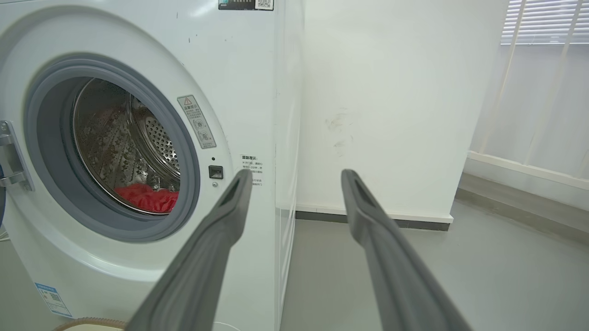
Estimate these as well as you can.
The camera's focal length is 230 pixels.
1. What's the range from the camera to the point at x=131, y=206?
Approximately 20.8 inches
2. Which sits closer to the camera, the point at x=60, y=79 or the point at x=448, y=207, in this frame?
The point at x=60, y=79
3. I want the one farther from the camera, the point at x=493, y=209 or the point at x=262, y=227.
The point at x=493, y=209
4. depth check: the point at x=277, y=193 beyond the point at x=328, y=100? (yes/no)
No
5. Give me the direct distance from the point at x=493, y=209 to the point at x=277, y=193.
Approximately 55.1 inches
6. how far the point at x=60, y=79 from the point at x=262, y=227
Approximately 15.6 inches
